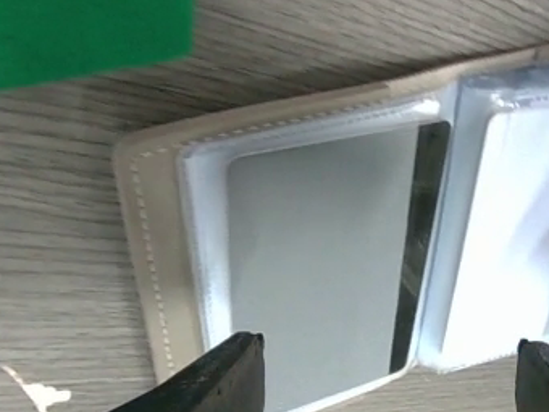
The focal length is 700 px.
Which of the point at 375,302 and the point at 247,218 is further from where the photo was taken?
the point at 375,302

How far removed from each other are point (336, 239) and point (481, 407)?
13.7cm

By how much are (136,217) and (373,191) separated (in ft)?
0.17

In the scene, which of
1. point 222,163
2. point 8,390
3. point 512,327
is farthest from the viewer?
point 512,327

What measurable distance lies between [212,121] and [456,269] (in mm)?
80

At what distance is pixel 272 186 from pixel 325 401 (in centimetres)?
8.0

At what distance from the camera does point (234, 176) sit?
0.14 meters

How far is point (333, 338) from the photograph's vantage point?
0.606 ft

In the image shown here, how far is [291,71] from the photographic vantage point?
14.9 cm

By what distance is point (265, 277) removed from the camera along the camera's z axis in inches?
6.45

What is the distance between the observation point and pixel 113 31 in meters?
0.12

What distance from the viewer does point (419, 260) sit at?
0.18 metres

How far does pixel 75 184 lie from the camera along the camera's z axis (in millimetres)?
147

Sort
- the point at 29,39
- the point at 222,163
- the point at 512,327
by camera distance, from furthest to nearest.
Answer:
the point at 512,327, the point at 222,163, the point at 29,39

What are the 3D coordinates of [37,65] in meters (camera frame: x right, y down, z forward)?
(-0.035, -0.021, 0.115)

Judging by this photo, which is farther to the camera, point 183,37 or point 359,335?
point 359,335

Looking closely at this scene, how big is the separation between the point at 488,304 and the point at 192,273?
89mm

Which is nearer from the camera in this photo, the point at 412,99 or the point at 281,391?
the point at 412,99

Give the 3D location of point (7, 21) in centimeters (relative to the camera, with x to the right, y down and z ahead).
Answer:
(-3.8, -2.6, 11.1)

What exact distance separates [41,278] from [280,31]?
0.235 feet

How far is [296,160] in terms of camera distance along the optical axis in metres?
0.15

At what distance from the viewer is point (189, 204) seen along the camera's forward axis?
14.5cm

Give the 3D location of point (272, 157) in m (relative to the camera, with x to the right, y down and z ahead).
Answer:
(0.000, -0.010, 0.146)
